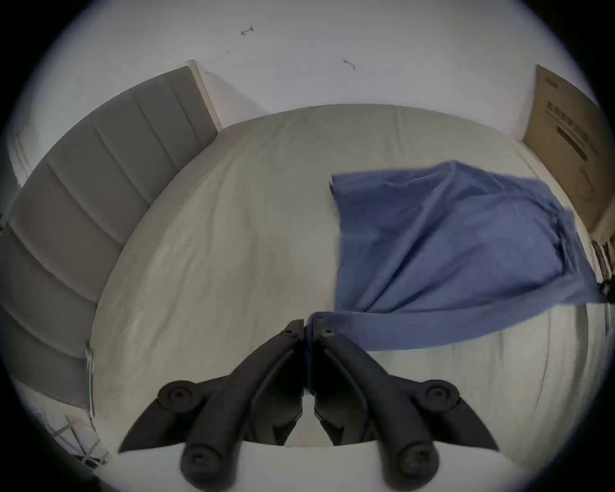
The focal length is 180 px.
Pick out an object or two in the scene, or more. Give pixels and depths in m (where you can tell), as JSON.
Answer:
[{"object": "blue shirt", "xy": [442, 240], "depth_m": 0.180}, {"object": "grey padded headboard", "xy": [100, 186]}]

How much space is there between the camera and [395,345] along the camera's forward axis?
132 millimetres

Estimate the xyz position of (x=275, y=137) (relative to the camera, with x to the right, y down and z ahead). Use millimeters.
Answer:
(-82, -280, 409)

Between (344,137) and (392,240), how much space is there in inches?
11.01

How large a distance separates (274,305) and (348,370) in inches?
4.61

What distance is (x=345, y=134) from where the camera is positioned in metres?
0.355

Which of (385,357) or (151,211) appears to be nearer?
(385,357)

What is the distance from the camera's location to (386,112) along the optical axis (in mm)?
439

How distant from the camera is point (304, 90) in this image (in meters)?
0.523

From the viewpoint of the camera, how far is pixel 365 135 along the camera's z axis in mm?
339

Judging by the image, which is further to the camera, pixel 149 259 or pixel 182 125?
pixel 182 125

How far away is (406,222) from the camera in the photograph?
0.198 meters

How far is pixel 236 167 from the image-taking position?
0.349 metres

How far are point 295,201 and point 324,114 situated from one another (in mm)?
434

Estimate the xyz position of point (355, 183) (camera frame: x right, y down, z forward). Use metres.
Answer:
(0.067, -0.091, 0.244)

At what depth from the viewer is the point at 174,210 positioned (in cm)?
31.6

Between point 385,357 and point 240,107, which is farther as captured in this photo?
point 240,107

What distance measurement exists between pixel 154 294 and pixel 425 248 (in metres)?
0.367
